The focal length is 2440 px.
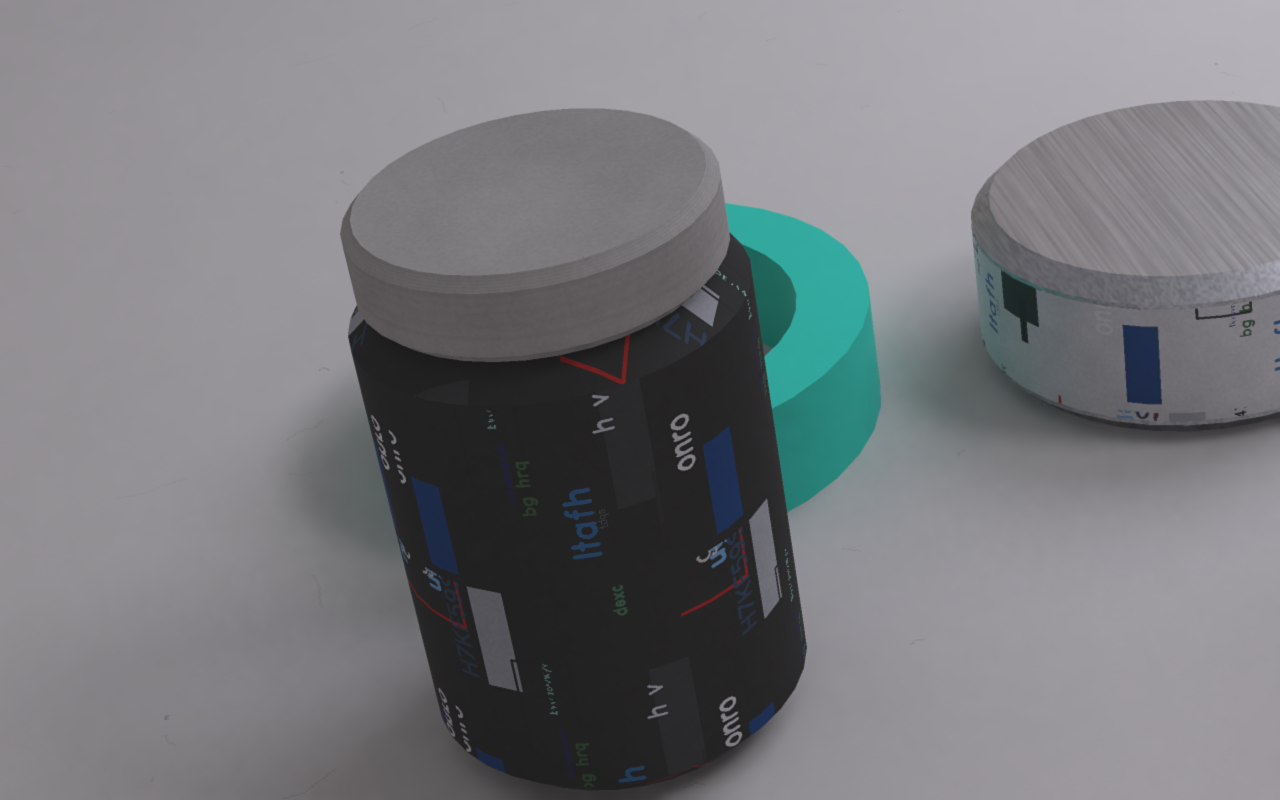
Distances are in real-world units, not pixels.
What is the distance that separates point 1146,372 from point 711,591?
0.121 meters

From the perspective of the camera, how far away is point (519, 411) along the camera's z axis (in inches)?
14.48

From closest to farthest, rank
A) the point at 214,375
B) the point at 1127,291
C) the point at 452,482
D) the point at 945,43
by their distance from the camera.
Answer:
the point at 452,482 → the point at 1127,291 → the point at 214,375 → the point at 945,43

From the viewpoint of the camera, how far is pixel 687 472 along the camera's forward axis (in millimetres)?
381

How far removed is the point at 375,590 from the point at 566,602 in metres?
0.098

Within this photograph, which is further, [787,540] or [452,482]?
[787,540]

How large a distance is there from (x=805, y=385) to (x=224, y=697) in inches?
4.90

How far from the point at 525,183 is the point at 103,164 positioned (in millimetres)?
317

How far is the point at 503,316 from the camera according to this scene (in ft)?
1.189

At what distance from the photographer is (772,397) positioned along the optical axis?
468mm

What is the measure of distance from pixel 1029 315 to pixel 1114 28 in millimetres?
192

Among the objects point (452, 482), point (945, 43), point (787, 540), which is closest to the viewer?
point (452, 482)

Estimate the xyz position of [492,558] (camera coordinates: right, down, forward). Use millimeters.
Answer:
(-23, 25, 385)

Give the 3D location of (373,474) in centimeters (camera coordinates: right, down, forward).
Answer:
(-5.6, 1.6, 51.2)

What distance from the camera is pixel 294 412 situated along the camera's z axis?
54.0 cm

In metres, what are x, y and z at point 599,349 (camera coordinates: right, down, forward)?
(-0.006, -0.008, 0.369)

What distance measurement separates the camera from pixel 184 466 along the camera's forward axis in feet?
1.729

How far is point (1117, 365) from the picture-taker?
47.2cm

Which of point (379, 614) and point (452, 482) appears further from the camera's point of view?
point (379, 614)

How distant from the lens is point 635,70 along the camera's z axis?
0.673m

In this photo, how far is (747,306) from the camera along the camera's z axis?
0.386 metres

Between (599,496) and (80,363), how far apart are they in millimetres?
237
